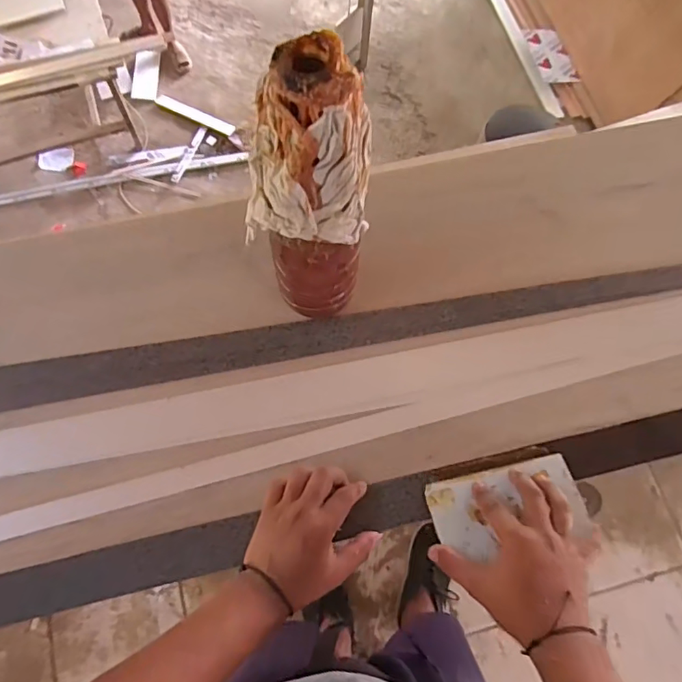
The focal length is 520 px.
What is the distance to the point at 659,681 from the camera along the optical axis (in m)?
1.204

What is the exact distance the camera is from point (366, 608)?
121.8 cm

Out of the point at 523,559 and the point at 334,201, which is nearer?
the point at 334,201

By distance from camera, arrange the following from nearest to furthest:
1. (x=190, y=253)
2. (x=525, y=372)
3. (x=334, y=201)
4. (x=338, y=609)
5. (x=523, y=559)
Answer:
(x=334, y=201) < (x=523, y=559) < (x=525, y=372) < (x=190, y=253) < (x=338, y=609)

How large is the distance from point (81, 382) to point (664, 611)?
54.92 inches

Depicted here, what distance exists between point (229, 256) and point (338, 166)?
1.031 feet

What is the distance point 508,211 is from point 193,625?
0.566m

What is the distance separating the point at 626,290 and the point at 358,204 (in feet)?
1.250

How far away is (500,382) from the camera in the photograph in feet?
1.821

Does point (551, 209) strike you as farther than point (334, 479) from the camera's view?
Yes

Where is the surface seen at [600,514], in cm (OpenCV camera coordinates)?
(66.9, 44.5, 134.2)

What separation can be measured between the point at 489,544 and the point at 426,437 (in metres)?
0.115

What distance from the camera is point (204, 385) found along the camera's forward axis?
0.558 meters

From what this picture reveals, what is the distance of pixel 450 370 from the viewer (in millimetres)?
560

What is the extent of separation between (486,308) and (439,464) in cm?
18.4

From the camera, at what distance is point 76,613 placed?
47.92 inches

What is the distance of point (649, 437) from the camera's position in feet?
1.771

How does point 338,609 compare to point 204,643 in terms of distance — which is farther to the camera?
point 338,609

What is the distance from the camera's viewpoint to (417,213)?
2.202 ft

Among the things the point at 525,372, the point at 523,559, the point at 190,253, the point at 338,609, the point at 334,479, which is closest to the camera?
the point at 523,559

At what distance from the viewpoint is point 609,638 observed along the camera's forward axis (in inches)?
48.68

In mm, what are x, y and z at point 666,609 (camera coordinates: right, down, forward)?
(778, 642, 1250)

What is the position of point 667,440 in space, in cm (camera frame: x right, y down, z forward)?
(33.8, 10.3, 54.0)
